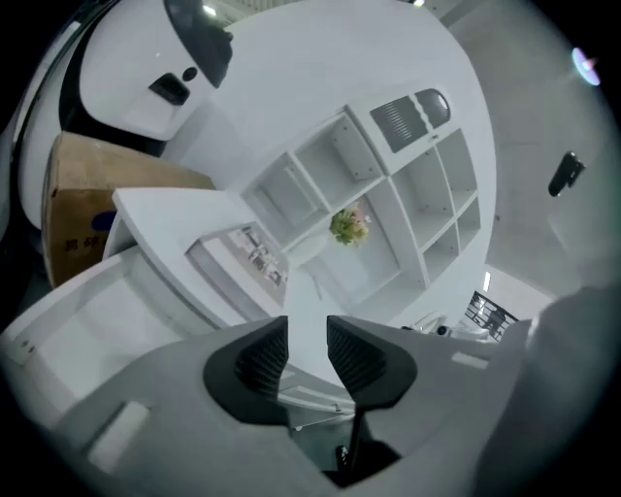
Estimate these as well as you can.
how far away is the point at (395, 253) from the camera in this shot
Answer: 89.3 centimetres.
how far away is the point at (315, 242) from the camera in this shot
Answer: 55.2 centimetres.
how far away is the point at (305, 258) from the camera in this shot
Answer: 57.5 centimetres.
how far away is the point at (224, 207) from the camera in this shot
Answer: 37.7 centimetres.
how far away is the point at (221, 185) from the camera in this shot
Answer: 65.9 centimetres.
